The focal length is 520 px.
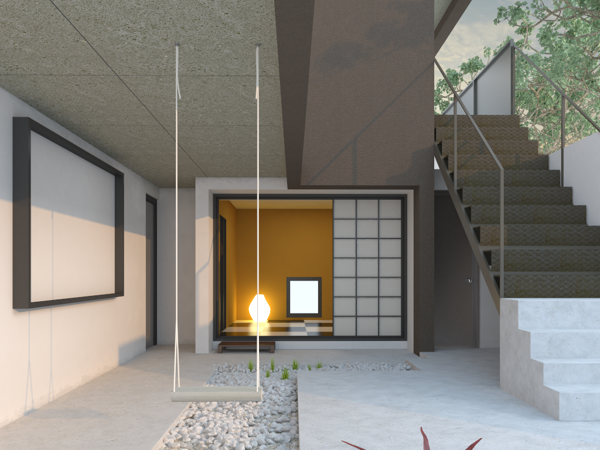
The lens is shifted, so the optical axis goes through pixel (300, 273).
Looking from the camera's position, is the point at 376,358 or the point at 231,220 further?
the point at 231,220

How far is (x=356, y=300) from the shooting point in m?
6.91

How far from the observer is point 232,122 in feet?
13.4

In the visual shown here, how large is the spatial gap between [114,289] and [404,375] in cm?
305

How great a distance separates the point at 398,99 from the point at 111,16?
436cm

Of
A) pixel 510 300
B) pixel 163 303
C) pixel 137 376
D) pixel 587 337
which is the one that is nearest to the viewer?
pixel 587 337

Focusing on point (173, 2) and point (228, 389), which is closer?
point (173, 2)

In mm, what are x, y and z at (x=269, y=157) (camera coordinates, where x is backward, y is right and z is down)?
(-5311, -316, -1197)

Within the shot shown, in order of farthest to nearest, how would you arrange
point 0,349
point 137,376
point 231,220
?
point 231,220, point 137,376, point 0,349

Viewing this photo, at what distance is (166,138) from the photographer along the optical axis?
458 cm

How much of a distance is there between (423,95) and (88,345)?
15.1ft

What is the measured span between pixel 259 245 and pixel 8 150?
6305 millimetres

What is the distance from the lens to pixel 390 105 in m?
6.15

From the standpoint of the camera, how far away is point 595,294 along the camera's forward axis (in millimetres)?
4205

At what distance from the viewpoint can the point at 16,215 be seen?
3456 mm

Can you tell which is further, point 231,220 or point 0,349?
point 231,220

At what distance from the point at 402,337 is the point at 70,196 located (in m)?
4.44

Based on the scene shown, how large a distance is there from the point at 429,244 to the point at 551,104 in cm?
700

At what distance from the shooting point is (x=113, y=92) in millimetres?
3410

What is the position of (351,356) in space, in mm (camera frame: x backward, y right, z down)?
(-6177, 612, 987)

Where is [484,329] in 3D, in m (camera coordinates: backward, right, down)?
(-6.47, 2.31, 0.70)

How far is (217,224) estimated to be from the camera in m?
6.87

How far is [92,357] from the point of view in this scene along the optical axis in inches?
190
